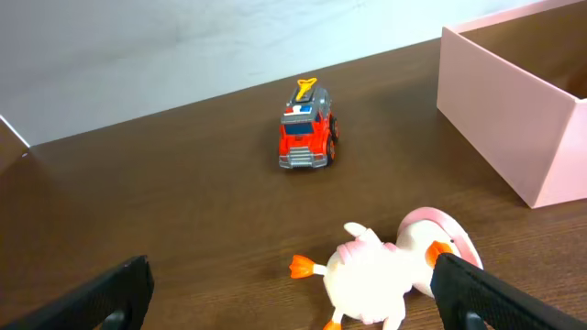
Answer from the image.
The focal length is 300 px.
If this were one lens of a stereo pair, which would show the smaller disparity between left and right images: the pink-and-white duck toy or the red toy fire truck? The red toy fire truck.
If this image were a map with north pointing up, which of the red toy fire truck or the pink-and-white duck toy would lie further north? The red toy fire truck.
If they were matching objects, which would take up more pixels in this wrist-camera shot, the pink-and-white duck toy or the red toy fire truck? The pink-and-white duck toy.
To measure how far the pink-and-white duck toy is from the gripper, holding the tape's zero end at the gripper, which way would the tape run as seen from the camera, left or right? Right.
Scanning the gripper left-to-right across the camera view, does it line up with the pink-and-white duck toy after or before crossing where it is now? After.
